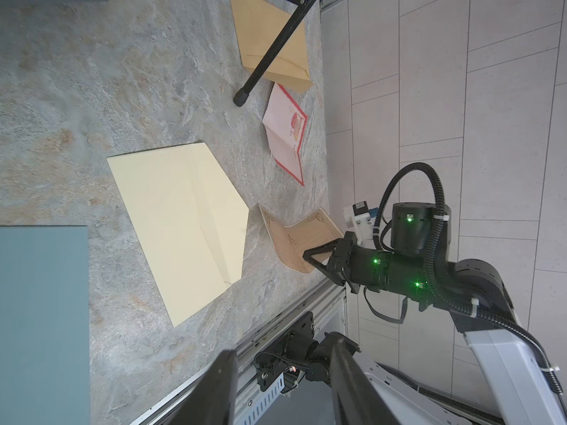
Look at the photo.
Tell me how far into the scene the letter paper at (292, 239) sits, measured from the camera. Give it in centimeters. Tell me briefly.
51.4 centimetres, roughly.
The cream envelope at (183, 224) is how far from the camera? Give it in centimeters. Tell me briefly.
Maybe 33.5 centimetres.
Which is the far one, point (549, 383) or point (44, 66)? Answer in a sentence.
Point (549, 383) is more distant.
